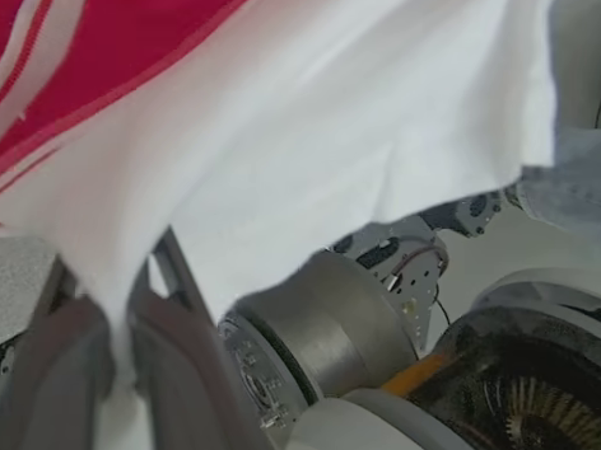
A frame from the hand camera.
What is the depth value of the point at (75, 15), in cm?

The depth is 16.3 cm.

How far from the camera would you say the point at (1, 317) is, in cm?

Approximately 21.5 cm.

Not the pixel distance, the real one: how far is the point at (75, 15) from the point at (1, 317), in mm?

Close to 117 mm.

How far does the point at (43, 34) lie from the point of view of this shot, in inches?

Estimated at 6.4 in.

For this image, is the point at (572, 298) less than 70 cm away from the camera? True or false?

True

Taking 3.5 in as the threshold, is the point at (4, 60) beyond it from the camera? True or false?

True

